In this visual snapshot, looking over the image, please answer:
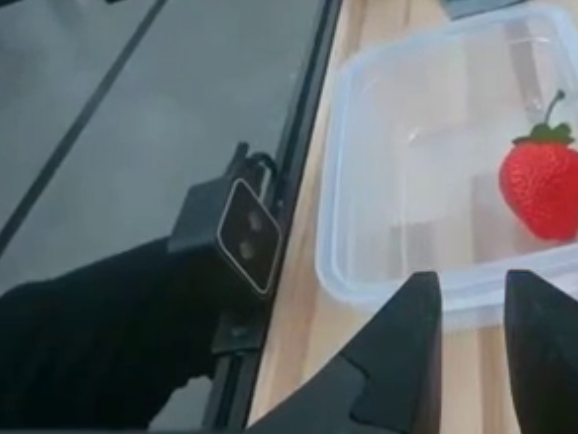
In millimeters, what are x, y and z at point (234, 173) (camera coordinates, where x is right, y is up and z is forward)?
(-24, 21, 318)

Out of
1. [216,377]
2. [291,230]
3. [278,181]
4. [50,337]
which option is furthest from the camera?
[50,337]

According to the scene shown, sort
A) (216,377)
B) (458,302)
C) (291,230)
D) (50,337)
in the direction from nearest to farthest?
(458,302), (216,377), (291,230), (50,337)

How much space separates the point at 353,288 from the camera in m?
0.233

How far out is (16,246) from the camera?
215.0 cm

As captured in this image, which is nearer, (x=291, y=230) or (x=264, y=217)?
(x=264, y=217)

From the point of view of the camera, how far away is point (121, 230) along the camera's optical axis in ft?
6.488

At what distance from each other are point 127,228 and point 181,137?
0.404 m

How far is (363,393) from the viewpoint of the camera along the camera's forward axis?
0.216ft

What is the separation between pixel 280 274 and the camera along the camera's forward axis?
0.325 m

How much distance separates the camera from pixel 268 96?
2.192 metres

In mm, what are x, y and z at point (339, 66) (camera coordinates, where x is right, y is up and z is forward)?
(36, 105, 447)

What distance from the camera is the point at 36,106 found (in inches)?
113.64

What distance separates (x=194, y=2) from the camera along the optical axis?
10.085 feet

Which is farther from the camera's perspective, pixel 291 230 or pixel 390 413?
pixel 291 230

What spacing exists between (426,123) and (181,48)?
253.8 cm

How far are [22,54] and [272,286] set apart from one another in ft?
11.352

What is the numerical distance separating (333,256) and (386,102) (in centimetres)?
13.5

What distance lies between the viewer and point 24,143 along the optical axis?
8.762 feet

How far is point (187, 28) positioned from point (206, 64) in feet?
1.402

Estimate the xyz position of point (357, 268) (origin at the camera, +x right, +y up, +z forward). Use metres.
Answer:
(0.029, -0.021, 0.265)

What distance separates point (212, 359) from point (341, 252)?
0.094 meters

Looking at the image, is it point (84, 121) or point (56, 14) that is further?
point (56, 14)
